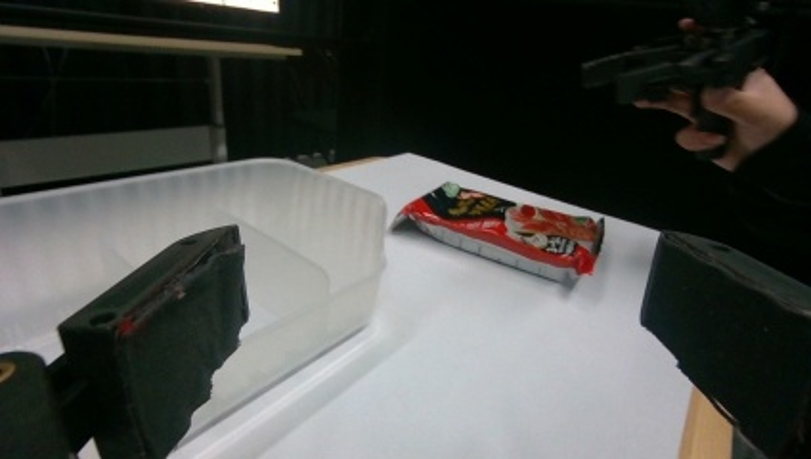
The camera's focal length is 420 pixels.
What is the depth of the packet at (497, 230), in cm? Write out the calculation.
True size ≈ 19.8 cm
Endpoints: (404, 208), (598, 255)
Size in pixels = √((598 - 404)² + (255 - 208)²) = 200 px
Depth = focal length · true size / size in pixels = 420 · 19.8 / 200 = 41.6 cm
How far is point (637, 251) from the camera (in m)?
0.496
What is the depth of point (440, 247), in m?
0.442
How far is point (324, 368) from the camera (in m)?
0.265
